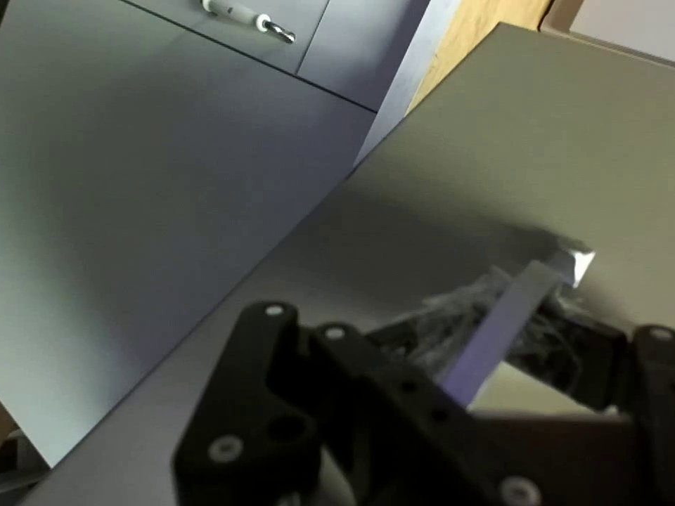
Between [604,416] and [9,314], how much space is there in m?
0.75

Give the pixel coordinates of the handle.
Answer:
[512, 315]

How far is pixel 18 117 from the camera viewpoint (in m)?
0.70

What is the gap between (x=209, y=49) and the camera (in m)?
0.56

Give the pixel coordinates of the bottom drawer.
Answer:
(601, 155)

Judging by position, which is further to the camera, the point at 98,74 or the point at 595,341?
the point at 98,74

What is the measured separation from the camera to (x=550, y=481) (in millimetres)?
73

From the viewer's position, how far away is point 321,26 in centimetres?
50.2

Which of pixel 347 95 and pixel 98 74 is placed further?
pixel 98 74

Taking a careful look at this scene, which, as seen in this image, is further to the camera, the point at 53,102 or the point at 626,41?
the point at 53,102

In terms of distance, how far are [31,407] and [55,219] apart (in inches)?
9.01

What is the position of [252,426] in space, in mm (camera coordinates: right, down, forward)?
(-15, 30, 91)

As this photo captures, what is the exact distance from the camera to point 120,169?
0.61m

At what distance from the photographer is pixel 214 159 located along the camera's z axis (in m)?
0.55

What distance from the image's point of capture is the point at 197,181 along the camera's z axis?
55.9 cm

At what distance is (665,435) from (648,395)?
0.01 m

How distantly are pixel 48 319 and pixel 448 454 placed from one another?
0.68m

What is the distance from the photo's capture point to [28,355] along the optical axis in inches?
26.02

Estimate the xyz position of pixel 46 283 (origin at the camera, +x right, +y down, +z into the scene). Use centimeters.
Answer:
(-34.9, 3.7, 65.4)
